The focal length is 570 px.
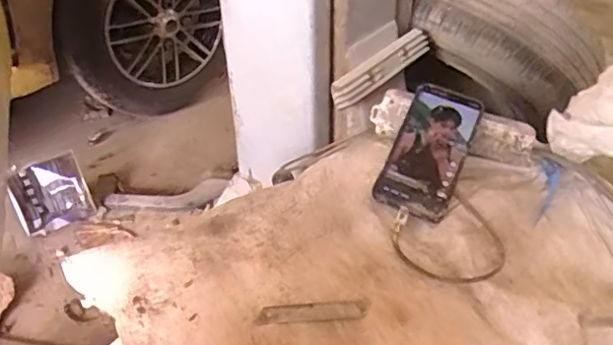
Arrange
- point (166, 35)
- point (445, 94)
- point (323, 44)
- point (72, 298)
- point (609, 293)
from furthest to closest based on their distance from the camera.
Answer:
point (166, 35) → point (72, 298) → point (323, 44) → point (445, 94) → point (609, 293)

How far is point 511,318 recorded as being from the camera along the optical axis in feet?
1.575

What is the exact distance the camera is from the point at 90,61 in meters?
1.446

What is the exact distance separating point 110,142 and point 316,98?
0.891 metres

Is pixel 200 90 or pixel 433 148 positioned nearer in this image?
pixel 433 148

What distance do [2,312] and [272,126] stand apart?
620 mm

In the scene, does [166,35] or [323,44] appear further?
[166,35]

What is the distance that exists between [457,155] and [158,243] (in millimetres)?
328

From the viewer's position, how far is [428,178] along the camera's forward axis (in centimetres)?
59.7

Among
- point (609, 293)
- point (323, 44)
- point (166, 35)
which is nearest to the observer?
point (609, 293)

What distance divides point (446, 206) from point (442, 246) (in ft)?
0.152

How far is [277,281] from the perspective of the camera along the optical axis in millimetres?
524

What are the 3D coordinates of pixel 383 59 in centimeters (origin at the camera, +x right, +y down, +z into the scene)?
(12.1, -17.8, 91.0)

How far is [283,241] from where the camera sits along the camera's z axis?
1.870ft

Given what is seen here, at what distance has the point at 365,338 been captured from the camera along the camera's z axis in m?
0.473

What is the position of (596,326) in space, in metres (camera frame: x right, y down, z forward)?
(0.249, 0.133, 0.504)

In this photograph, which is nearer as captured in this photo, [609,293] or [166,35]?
[609,293]

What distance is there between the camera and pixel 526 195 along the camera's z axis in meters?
0.622

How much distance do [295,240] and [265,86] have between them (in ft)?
1.357

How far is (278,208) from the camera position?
0.622 metres

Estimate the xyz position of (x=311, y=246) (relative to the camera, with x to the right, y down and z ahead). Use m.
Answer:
(0.005, 0.073, 0.562)

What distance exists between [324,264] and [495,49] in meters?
0.616

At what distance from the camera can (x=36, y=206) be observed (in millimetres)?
1195
